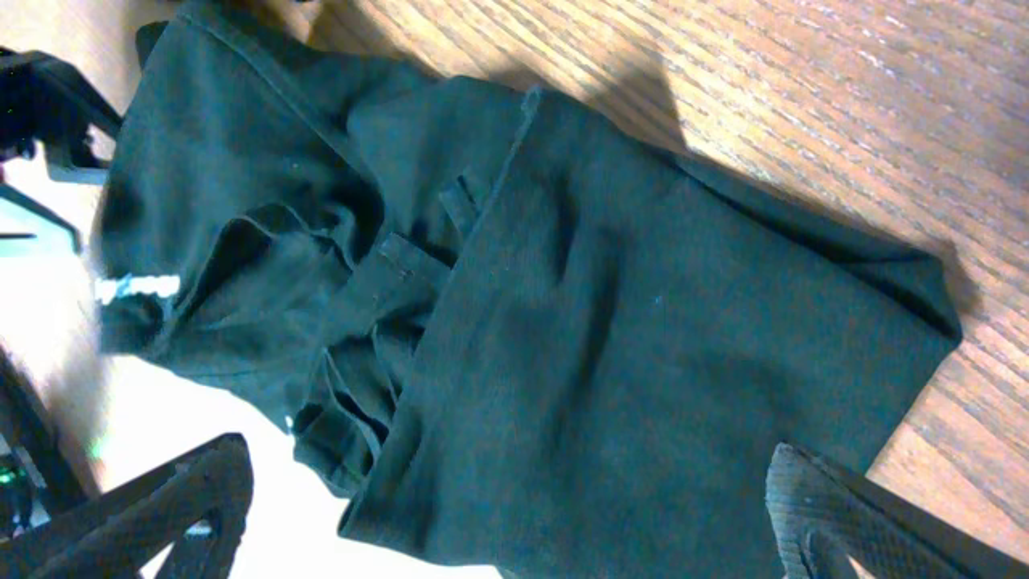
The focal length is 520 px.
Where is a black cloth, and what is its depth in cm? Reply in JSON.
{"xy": [541, 324], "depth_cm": 20.3}
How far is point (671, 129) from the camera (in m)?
0.204
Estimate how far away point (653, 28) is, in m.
0.204
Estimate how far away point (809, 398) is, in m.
0.185
